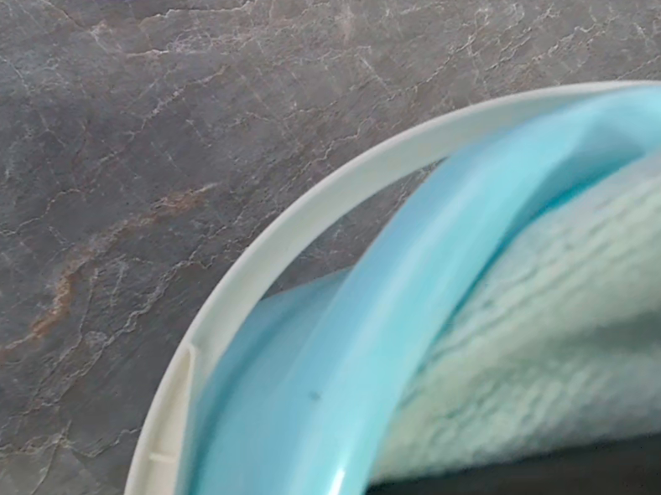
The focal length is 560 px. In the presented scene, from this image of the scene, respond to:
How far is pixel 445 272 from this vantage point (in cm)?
8.6

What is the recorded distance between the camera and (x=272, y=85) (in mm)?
346

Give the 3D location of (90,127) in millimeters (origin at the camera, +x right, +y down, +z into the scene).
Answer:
(-128, -59, 293)

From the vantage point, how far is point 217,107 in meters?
0.33

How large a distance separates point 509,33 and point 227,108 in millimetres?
221

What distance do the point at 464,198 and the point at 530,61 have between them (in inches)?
15.18

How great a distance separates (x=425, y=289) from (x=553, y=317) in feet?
0.07

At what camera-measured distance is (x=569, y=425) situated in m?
0.09

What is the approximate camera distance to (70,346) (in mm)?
254

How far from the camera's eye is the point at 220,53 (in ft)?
1.11

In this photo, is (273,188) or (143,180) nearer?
(143,180)

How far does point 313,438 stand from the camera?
0.07 meters

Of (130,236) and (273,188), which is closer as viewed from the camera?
(130,236)

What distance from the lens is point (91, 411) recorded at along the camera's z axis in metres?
0.25

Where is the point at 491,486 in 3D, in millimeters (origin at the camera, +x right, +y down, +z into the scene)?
(22, 32, 80)

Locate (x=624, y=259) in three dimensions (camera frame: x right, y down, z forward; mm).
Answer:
(42, 2, 91)

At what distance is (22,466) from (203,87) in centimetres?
21.2

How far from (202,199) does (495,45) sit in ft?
0.79

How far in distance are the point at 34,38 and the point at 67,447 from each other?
0.20 metres

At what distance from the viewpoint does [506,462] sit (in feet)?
0.29
